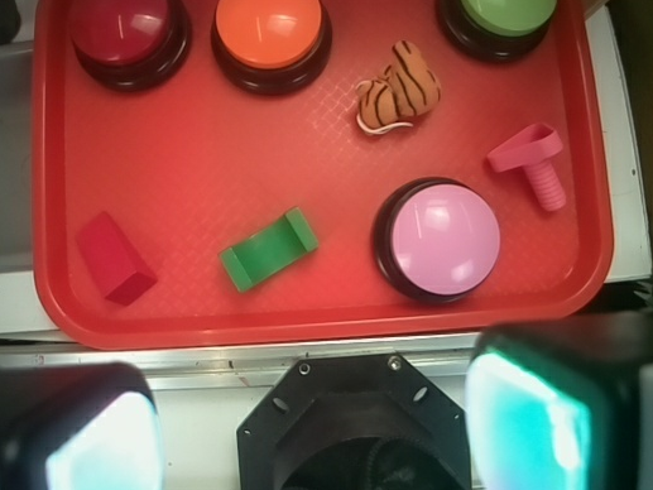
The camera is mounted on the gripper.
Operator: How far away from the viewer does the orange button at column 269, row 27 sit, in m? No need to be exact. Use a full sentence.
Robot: The orange button at column 269, row 27 appears at a camera distance of 0.28 m.
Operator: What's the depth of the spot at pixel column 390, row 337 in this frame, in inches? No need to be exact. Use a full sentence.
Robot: From the viewpoint of this photo, the spot at pixel column 390, row 337 is 12 in away.
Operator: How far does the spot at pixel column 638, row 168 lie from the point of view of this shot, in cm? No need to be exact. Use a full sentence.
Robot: Relative to the camera, the spot at pixel column 638, row 168 sits at a depth of 33 cm.
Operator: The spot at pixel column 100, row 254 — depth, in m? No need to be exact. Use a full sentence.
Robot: Relative to the camera, the spot at pixel column 100, row 254 sits at a depth of 0.29 m.
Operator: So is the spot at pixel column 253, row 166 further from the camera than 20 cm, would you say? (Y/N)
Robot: Y.
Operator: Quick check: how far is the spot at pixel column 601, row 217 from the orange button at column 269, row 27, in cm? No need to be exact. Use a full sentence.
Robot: Measured point to point, the spot at pixel column 601, row 217 and the orange button at column 269, row 27 are 28 cm apart.
